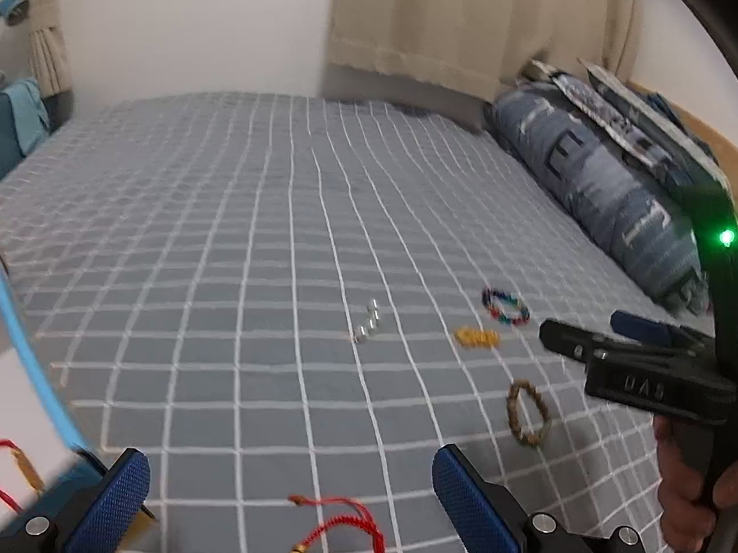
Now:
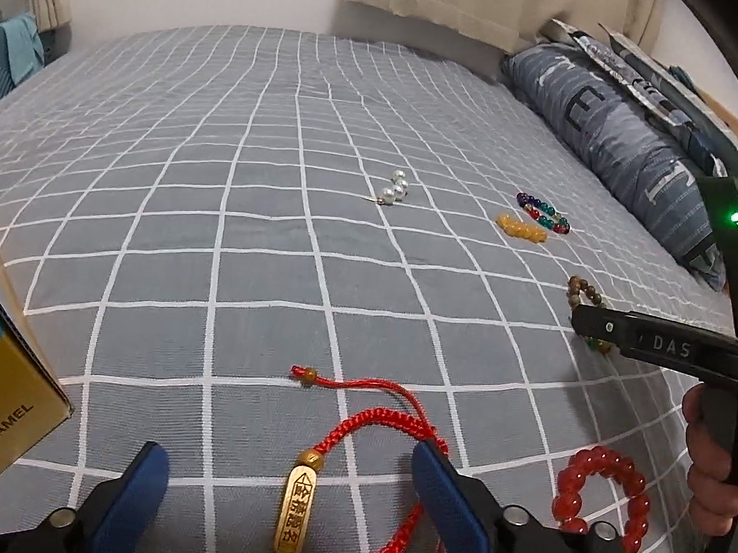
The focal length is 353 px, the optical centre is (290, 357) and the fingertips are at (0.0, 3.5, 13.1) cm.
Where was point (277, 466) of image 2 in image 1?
[281, 551]
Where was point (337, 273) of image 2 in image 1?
[319, 419]
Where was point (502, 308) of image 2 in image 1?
[441, 430]
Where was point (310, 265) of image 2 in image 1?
[301, 415]
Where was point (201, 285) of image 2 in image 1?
[228, 434]
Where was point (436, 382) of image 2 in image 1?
[382, 493]
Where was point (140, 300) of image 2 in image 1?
[188, 446]
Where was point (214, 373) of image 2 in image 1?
[244, 498]
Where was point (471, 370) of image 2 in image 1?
[408, 481]
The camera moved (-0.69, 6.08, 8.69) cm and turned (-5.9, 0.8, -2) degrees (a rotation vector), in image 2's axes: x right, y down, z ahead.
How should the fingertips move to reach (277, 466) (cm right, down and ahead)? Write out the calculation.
Match in image 1: (281, 551)
Lens distortion: too large to triangulate
Estimated depth ≈ 11.4 cm
Right of the camera ≈ -0.4 cm
Down from the camera ≈ 3.7 cm
Offset = (right, down, depth) − fingertips = (-0.4, 3.7, 11.4) − (0.0, 3.5, 13.1) = (-0.4, 0.2, -1.7) cm
Between the fingers? yes
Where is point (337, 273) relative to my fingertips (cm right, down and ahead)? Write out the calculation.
Match in image 1: (319, 419)
Lens distortion: small
Without the rotation = (319, 419) rotated by (5.9, -0.8, 2) degrees = (312, 383)
Shift in y = 383 − 273 = 110 px
Pixels from centre = 383 − 357 = 26 px
Depth = (focal length × move down − pixels from centre × move ahead) / shift = (353 × 6.08 − 26 × 8.69) / 110 = (2146.24 − 225.94) / 110 = 1920.3 / 110 = 17.5 cm
Right of the camera ≈ 2.4 cm
Down from the camera ≈ -4.3 cm
Offset = (right, down, depth) − fingertips = (2.4, -4.3, 17.5) − (0.0, 3.5, 13.1) = (2.4, -7.8, 4.4) cm
Between the fingers? no
